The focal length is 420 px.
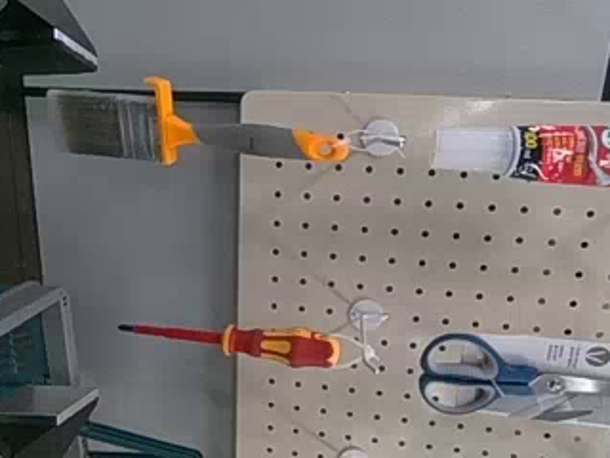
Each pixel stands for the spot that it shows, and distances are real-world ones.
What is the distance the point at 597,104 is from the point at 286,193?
28.5cm

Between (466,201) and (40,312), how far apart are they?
14.89 inches

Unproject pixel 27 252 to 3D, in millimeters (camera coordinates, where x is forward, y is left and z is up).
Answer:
(483, 328, -28)

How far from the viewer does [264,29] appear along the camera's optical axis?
0.415 meters

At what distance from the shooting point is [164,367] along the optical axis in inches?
19.65

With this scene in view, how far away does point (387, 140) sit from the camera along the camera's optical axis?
38.1cm

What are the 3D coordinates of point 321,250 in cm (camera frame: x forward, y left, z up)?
(41.1, -1.6, -2.2)

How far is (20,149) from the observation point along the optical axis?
1.516 feet

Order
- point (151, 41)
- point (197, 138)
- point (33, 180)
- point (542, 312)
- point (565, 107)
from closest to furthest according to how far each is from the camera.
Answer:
1. point (197, 138)
2. point (565, 107)
3. point (542, 312)
4. point (151, 41)
5. point (33, 180)

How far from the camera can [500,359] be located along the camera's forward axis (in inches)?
12.62

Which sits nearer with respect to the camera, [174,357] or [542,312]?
[542,312]

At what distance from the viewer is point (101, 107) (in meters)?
0.320

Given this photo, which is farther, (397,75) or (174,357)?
(174,357)

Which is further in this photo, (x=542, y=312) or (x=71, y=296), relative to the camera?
(x=71, y=296)

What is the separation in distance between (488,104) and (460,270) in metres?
0.155

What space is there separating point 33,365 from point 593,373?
0.452 meters

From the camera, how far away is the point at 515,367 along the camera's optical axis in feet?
1.049

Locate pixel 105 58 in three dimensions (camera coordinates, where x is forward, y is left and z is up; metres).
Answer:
(0.438, 0.212, 0.182)

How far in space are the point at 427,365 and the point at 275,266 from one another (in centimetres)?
17.3

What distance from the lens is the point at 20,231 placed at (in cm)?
47.3

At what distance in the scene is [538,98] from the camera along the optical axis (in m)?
0.403

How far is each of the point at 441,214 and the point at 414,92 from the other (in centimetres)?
12.6

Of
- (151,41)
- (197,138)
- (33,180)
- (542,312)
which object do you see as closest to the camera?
(197,138)
